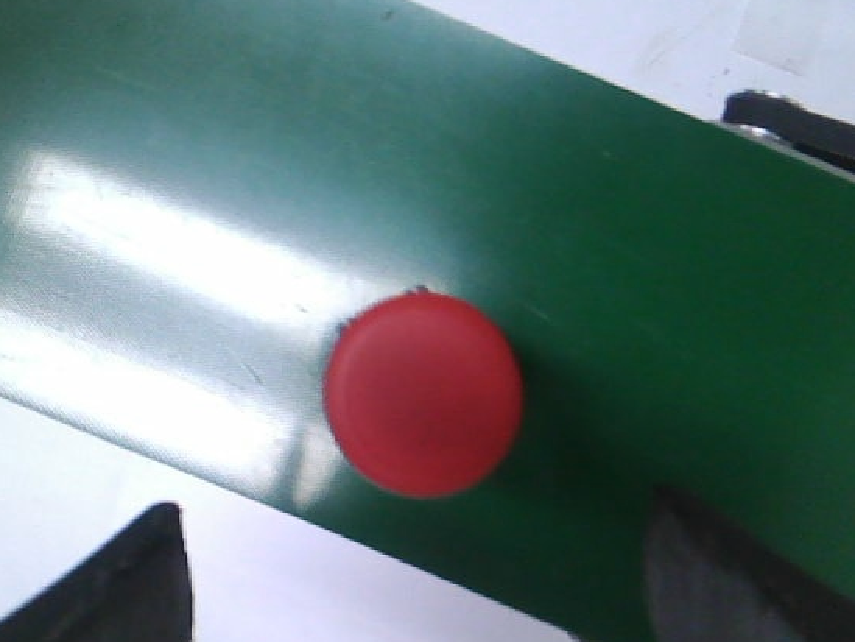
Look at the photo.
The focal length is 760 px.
Say how far the tool tip is from the round red mushroom-head button.
The round red mushroom-head button is 5.9 cm away.
